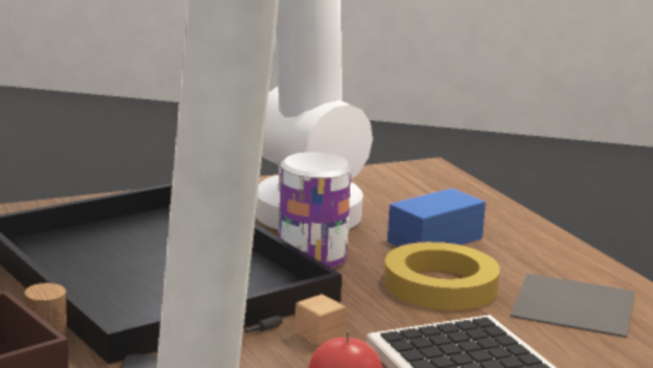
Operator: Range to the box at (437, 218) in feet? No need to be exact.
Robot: 4 feet
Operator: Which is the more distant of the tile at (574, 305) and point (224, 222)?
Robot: the tile at (574, 305)
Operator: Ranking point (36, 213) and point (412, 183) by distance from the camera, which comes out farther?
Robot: point (412, 183)
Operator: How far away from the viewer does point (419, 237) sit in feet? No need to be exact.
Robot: 4 feet
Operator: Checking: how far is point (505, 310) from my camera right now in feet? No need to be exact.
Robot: 4 feet
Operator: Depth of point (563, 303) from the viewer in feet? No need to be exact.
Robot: 4 feet
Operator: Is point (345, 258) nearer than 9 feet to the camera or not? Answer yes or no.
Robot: yes
